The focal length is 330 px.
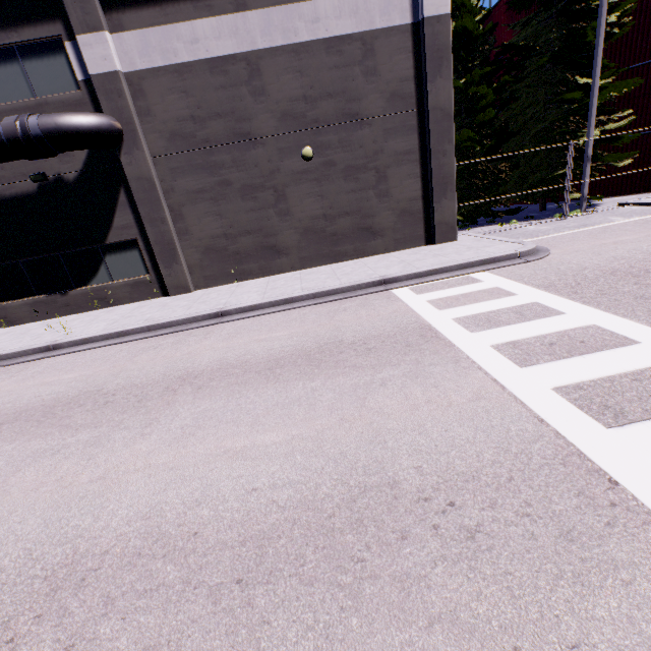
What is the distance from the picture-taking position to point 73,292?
42.2 feet

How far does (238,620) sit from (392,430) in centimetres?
236

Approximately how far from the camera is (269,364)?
6.36 m

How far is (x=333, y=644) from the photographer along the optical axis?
7.22 feet

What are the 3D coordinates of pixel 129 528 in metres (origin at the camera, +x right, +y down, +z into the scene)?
(-2.03, 2.10, 3.37)

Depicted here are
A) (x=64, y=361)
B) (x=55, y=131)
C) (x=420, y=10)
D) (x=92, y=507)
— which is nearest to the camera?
(x=92, y=507)

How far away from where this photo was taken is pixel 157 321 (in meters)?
9.71

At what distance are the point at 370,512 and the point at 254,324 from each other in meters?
6.42

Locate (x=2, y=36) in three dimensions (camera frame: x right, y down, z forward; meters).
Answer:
(-10.00, -8.96, 10.08)

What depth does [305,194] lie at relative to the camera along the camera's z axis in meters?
12.5

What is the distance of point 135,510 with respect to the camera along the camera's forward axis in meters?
3.58

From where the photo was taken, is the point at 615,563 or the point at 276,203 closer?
the point at 615,563

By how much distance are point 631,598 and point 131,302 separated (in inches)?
595

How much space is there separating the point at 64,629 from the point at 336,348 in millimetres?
4949

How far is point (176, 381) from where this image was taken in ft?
20.9

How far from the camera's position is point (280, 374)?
5.89 m

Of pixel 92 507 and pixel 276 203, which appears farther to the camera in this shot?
pixel 276 203

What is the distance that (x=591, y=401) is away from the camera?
3900mm

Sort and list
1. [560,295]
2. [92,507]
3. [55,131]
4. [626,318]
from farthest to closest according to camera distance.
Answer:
1. [55,131]
2. [560,295]
3. [626,318]
4. [92,507]

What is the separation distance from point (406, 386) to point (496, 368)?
138 centimetres

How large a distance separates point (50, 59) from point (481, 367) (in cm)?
1554

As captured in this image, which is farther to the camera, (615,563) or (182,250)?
(182,250)

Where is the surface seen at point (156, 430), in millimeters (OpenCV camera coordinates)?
(-2567, 1596, 4934)
